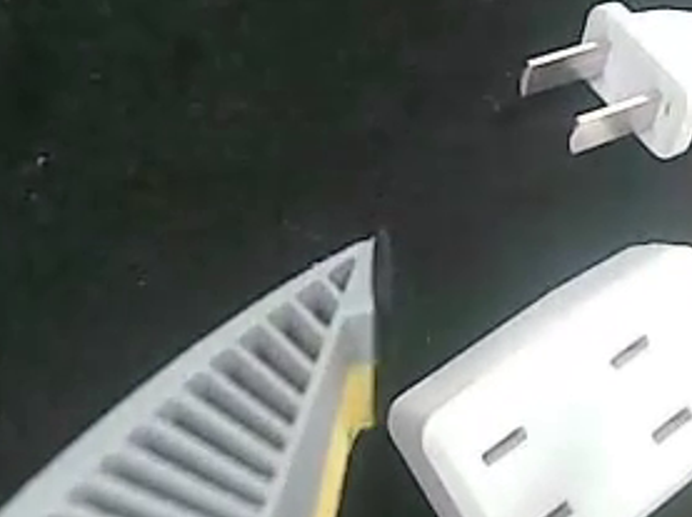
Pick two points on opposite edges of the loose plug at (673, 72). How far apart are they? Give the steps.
True size ≈ 2.1 cm
Endpoints: (669, 159), (677, 12)
Size in the image = √((677 − 669)² + (159 − 12)²) = 147 px
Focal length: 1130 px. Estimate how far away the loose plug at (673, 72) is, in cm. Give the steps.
Depth = focal length × true size ÷ size in the image = 1130 × 2.1 ÷ 147 = 16.1 cm
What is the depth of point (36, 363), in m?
0.143
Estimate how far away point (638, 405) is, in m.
0.148
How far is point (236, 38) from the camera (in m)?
0.153
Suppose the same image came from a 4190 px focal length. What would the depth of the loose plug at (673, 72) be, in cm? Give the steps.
Depth = focal length × true size ÷ size in the image = 4190 × 2.1 ÷ 147 = 59.9 cm
